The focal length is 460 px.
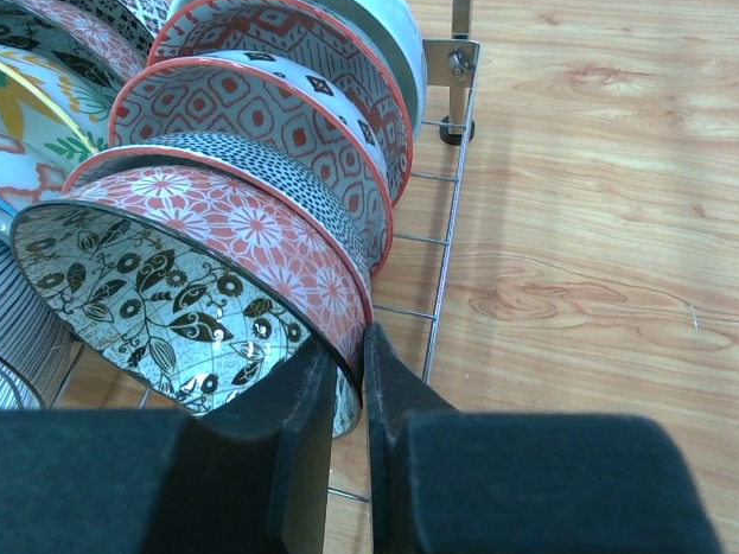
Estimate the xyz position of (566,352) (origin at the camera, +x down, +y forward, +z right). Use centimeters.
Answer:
(3.9, 23.5, 10.1)

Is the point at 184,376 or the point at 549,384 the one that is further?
the point at 549,384

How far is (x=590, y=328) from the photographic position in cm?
24.0

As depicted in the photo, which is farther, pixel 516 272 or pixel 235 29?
pixel 516 272

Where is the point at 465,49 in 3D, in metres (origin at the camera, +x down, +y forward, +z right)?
(-0.121, 0.243, 0.051)

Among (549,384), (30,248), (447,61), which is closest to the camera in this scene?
(30,248)

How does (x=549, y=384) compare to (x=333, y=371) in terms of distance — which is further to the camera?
(x=549, y=384)

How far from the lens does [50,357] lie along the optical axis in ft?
0.58

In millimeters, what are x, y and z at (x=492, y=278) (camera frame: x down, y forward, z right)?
(1, 259, 69)

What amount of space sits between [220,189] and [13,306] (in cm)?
10.4

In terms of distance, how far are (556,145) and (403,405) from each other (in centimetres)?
27.0

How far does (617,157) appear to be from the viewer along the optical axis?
291 mm

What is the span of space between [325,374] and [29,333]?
0.435 feet

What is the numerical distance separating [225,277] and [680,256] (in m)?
0.24

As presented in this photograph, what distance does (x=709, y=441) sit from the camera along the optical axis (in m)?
0.21

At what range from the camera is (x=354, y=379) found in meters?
0.13

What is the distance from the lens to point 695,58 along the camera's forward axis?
0.33 meters

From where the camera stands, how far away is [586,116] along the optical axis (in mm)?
310

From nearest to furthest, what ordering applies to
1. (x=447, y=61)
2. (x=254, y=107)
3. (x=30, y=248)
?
(x=30, y=248) < (x=254, y=107) < (x=447, y=61)

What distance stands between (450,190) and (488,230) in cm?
3.8

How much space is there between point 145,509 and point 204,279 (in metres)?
0.16

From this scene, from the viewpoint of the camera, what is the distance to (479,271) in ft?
0.86

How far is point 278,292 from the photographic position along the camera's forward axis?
11.4 cm
